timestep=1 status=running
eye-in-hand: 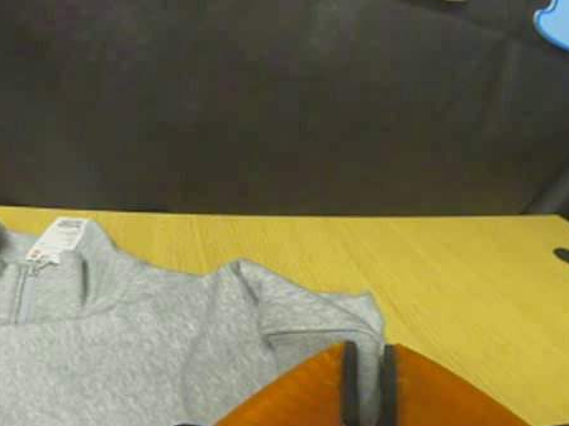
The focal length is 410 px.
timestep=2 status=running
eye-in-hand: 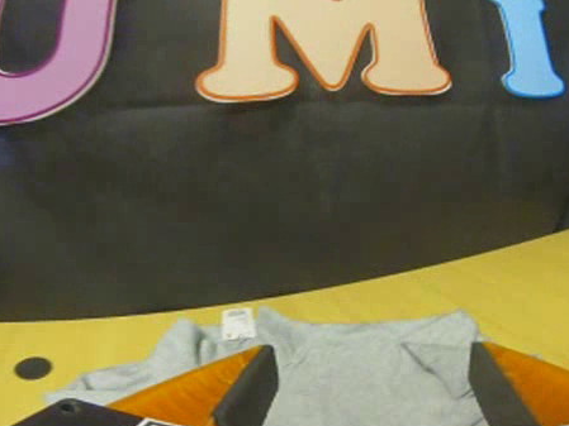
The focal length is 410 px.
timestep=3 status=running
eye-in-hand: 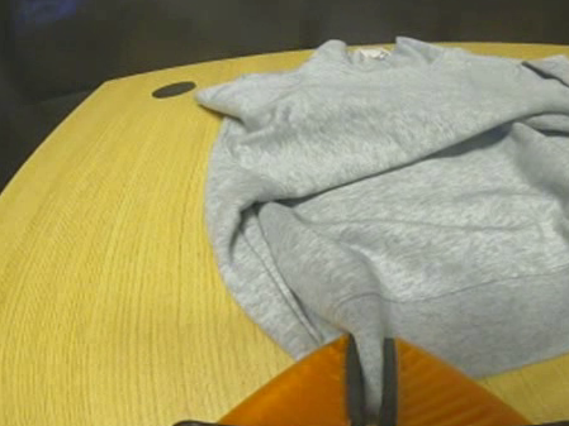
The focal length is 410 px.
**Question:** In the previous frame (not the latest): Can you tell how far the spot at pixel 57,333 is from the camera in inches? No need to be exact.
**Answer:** Around 19 inches.

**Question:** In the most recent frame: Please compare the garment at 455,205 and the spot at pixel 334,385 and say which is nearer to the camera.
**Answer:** The spot at pixel 334,385 is closer.

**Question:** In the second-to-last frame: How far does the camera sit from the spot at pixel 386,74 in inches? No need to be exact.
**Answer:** The depth is 20 inches.

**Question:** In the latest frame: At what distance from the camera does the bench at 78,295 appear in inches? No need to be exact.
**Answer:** Looks like 8 inches.

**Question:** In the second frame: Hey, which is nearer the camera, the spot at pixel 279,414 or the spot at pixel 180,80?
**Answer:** The spot at pixel 279,414 is closest.

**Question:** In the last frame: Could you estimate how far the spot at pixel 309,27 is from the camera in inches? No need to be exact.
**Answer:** About 24 inches from the camera.

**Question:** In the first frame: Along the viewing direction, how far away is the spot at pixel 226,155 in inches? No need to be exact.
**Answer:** 17 inches.

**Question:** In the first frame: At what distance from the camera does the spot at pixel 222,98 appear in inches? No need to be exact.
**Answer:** It's 16 inches away.

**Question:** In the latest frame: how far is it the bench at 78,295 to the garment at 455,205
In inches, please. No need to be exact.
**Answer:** My estimate is 9 inches.

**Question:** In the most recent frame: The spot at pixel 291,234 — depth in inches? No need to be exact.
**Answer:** About 8 inches from the camera.

